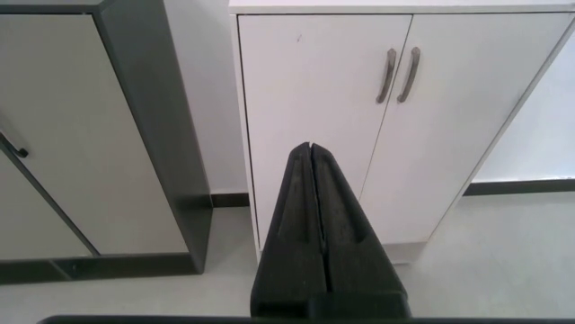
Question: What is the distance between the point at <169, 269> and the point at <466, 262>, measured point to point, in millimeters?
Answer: 855 millimeters

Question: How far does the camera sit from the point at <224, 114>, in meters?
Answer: 0.756 meters

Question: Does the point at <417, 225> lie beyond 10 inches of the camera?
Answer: yep

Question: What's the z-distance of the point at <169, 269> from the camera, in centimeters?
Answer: 78.6 centimeters

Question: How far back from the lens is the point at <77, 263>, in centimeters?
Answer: 77.6 centimeters

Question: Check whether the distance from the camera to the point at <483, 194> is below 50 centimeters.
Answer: nope

